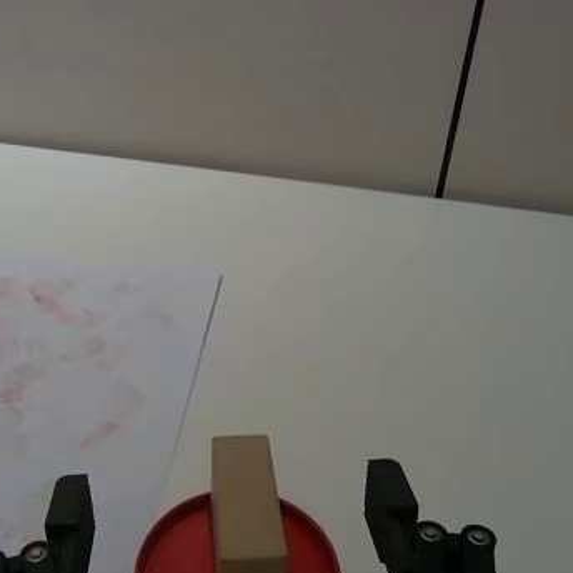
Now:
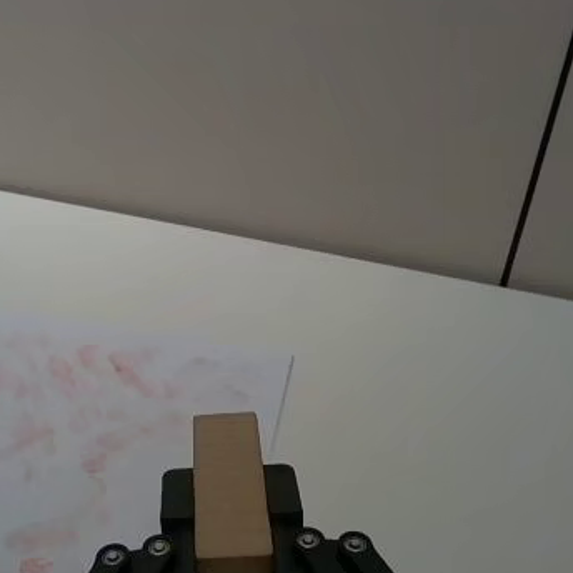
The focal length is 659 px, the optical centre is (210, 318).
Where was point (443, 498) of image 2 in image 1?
[372, 403]
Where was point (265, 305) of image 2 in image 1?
[193, 229]
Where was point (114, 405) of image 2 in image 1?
[32, 335]
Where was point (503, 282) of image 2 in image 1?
[438, 193]
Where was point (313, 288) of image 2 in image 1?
[244, 210]
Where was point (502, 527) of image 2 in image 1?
[431, 426]
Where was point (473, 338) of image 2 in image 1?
[407, 249]
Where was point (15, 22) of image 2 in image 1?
out of view
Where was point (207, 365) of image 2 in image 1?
[131, 290]
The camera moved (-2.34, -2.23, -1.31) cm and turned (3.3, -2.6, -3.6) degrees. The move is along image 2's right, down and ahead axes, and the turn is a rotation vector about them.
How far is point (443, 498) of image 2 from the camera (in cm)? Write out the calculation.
Same point in image 1: (372, 403)
Lens distortion: small
With the camera's turn undone = (372, 403) rotated by (-3.3, 2.6, 3.6) degrees = (399, 454)
Parallax in x = 399 − 443 = -44 px
Pixels from centre = 399 − 210 = 189 px
Depth = (focal length × move right − pixels from centre × move ahead) ÷ parallax = (659 × (-2.34) − 189 × (-1.31)) ÷ (-44) = (-1542.06 − (-247.59)) ÷ (-44) = -1294.47 ÷ (-44) = 29.4 cm
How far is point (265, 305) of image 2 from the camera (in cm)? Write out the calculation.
Same point in image 1: (193, 229)
Lens distortion: small
With the camera's turn undone = (193, 229) rotated by (-3.3, 2.6, 3.6) degrees = (227, 267)
Parallax in x = 227 − 265 = -38 px
Pixels from centre = 227 − 210 = 17 px
Depth = (focal length × move right − pixels from centre × move ahead) ÷ parallax = (659 × (-2.34) − 17 × (-1.31)) ÷ (-38) = (-1542.06 − (-22.27)) ÷ (-38) = -1519.79 ÷ (-38) = 40.0 cm
